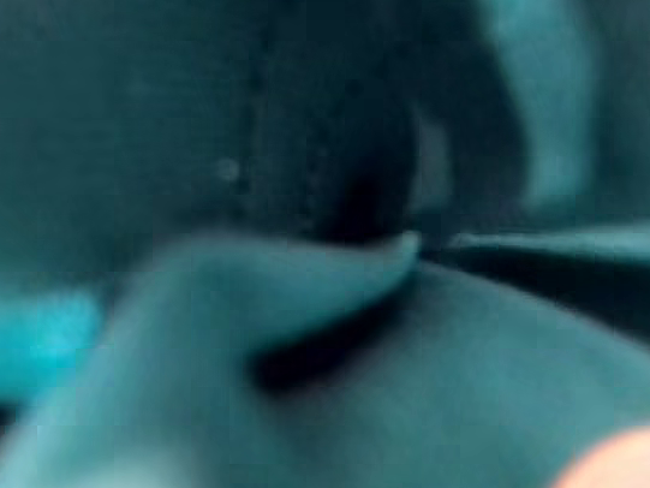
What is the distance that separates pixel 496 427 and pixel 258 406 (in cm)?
4.7

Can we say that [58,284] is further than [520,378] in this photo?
No

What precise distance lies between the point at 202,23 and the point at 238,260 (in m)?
0.04

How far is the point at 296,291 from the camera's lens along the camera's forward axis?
0.09 metres

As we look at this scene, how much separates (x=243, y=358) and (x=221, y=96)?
50mm

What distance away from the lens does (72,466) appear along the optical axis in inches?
2.48

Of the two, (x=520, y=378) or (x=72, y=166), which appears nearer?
(x=72, y=166)

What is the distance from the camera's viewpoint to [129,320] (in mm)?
55

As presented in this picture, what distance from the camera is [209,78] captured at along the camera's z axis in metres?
0.07

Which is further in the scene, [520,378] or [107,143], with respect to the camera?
[520,378]

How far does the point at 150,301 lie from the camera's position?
0.07 m

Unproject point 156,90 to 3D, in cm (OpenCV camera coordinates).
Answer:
(-2.8, -2.6, 6.6)

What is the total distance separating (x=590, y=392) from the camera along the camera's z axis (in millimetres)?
75

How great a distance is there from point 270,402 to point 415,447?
29mm

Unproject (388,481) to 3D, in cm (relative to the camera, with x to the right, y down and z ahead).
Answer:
(1.1, 4.2, 6.5)

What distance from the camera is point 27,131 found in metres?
0.06

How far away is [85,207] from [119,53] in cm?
3.0

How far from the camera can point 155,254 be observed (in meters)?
0.07

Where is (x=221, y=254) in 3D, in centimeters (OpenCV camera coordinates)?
(-2.3, 0.2, 8.4)

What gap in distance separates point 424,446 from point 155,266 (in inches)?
2.53

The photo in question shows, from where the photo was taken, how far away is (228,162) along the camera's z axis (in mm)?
64
